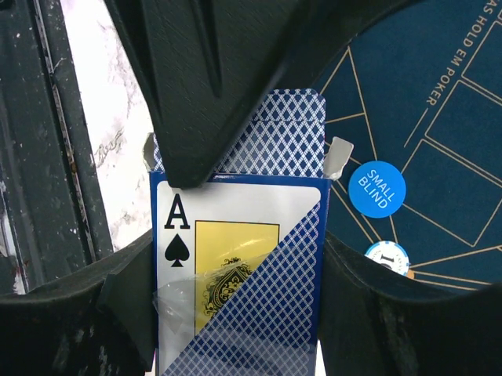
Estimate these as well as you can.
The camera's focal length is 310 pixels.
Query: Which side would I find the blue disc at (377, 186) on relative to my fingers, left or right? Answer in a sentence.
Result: Compared with the jaws, the blue disc at (377, 186) is off to the right.
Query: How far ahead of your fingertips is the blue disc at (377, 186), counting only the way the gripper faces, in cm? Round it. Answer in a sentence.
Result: Along the tool axis, the blue disc at (377, 186) sits beyond the tool tip by 9 cm.
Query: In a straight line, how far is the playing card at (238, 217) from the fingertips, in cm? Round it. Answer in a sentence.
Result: The playing card at (238, 217) is located 4 cm from the end effector's fingertips.
